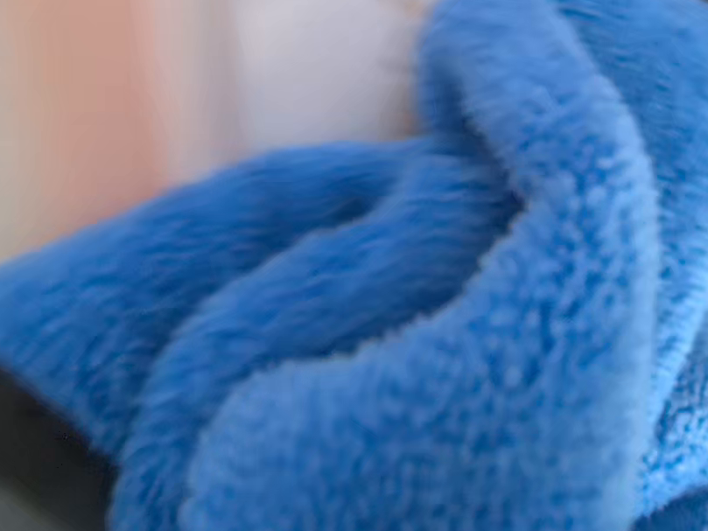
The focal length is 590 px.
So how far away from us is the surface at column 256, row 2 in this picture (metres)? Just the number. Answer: 0.095
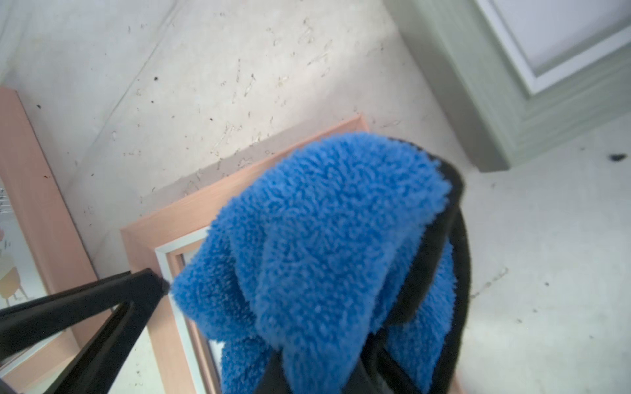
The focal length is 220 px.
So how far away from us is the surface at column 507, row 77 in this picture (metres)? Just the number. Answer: 0.077
